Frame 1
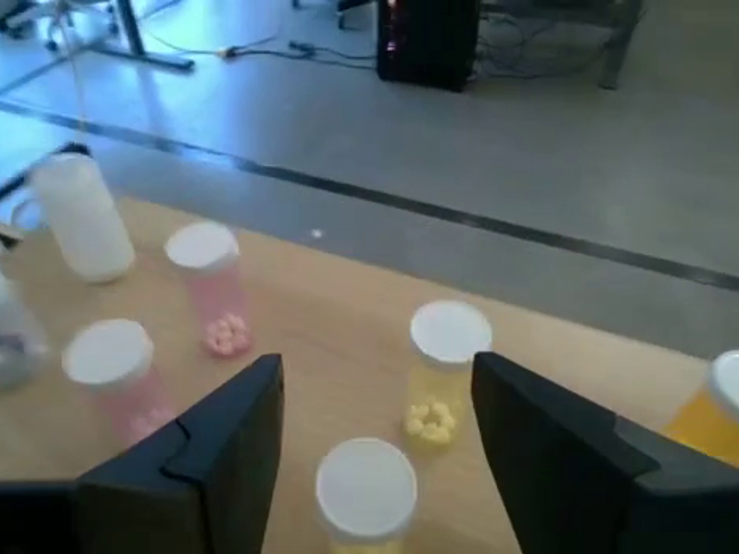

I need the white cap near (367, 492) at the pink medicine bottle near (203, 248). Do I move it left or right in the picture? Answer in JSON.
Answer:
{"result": "left"}
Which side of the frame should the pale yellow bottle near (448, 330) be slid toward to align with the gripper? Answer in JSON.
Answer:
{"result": "left"}
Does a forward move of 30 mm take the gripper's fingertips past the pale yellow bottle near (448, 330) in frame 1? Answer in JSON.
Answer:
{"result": false}
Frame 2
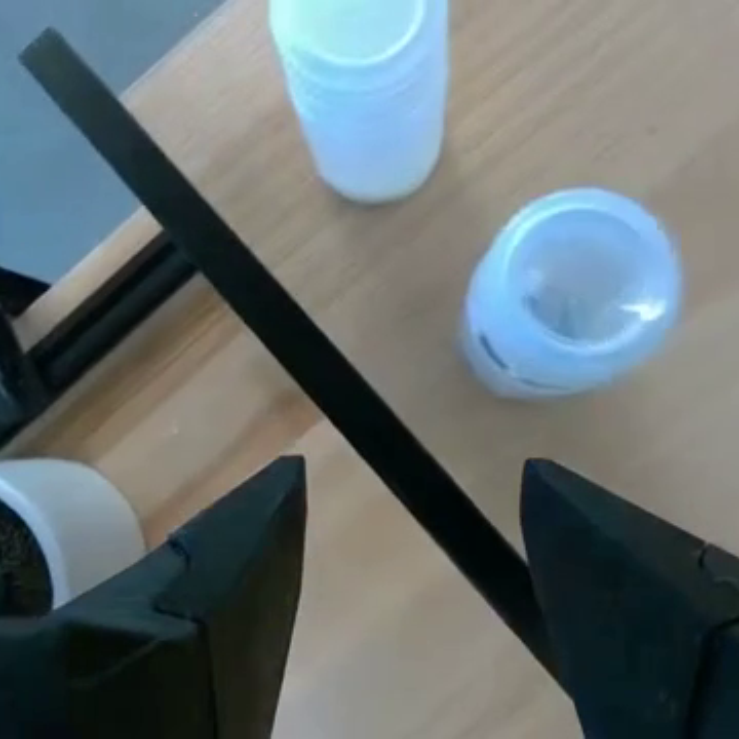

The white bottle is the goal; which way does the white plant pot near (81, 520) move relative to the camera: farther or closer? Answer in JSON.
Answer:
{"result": "closer"}
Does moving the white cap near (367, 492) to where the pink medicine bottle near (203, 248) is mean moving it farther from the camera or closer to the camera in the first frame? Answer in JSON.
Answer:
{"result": "farther"}
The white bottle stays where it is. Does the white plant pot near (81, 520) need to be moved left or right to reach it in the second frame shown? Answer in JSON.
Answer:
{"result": "right"}
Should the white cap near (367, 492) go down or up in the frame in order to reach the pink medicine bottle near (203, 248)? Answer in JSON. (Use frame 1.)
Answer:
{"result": "up"}
